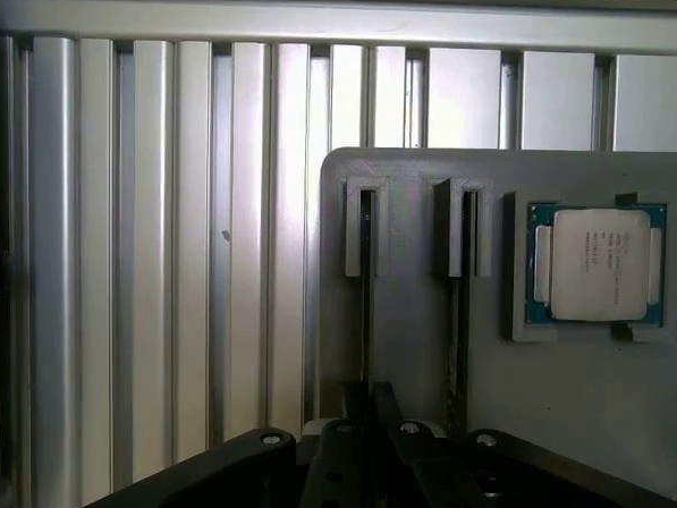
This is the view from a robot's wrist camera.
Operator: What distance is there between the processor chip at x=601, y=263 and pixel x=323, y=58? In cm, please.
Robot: 13.6 centimeters
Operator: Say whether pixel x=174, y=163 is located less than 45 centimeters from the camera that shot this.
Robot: Yes
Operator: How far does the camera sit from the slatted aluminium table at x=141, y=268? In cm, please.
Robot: 18.4 centimeters
